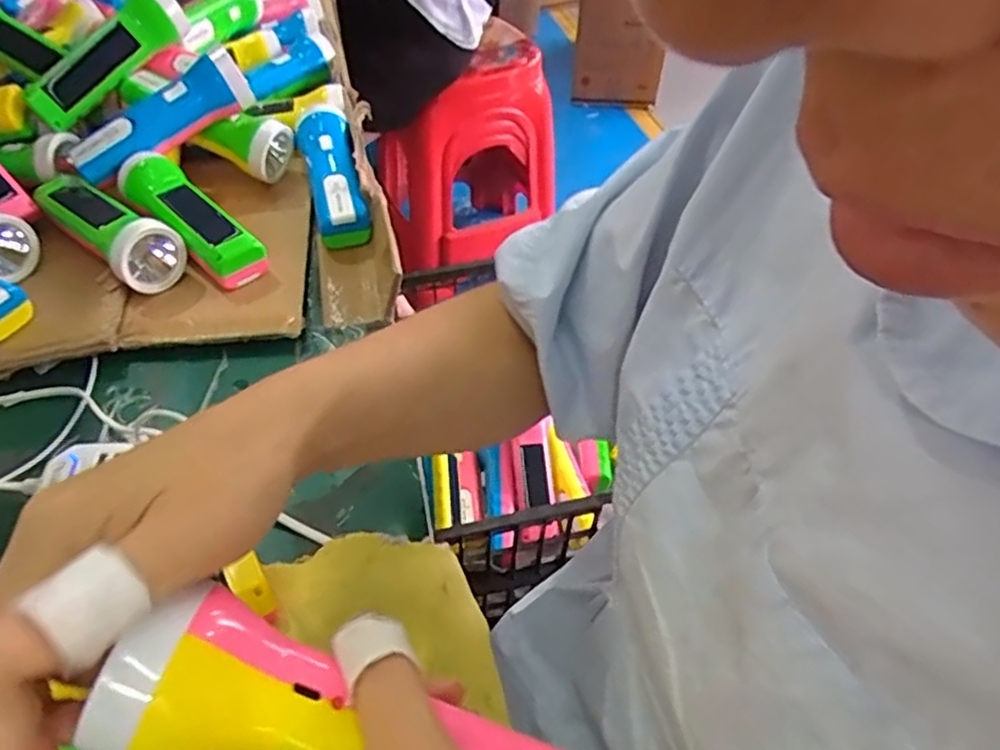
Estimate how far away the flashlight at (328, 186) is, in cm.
59.6
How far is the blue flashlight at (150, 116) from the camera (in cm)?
57.4
